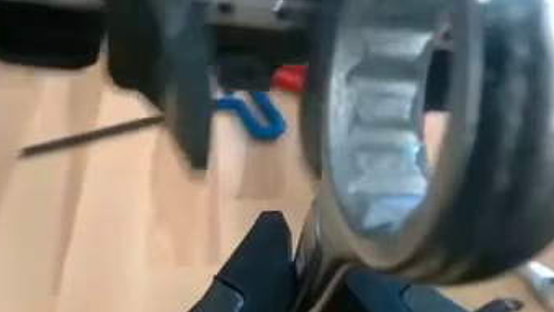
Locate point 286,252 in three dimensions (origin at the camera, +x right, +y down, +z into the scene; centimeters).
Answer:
(0.2, 1.5, 8.5)

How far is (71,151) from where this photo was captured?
361 millimetres

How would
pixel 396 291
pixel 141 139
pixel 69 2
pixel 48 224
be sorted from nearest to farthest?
1. pixel 396 291
2. pixel 69 2
3. pixel 48 224
4. pixel 141 139

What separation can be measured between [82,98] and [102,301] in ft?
0.61

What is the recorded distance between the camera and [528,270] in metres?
0.30

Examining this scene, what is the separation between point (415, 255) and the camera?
0.174ft

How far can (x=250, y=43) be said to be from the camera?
0.19m

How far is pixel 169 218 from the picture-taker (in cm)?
32.1

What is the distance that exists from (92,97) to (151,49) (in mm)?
266

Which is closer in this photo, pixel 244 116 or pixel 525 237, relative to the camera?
pixel 525 237

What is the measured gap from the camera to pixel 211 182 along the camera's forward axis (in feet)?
1.14

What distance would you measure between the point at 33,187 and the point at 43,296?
85 mm

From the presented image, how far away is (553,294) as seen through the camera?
294mm

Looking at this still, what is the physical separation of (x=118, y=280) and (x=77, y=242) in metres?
0.04

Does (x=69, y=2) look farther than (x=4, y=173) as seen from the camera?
No

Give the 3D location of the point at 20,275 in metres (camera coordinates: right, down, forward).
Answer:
(-0.140, 0.065, 0.287)

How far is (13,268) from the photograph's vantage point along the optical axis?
11.38 inches
